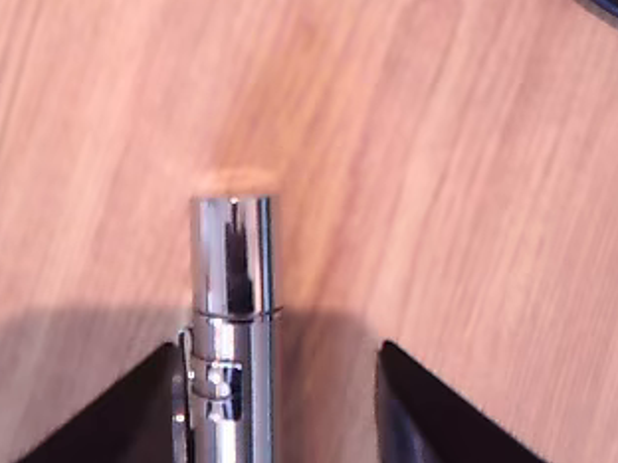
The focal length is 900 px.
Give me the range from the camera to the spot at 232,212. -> Close to 15.8 centimetres.
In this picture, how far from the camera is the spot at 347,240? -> Around 17.9 centimetres.
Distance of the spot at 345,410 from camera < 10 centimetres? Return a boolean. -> False
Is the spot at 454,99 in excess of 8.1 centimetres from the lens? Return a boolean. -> True
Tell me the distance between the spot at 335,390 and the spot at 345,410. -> roughly 0.5 centimetres
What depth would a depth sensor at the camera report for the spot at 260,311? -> Somewhere near 16.2 centimetres.
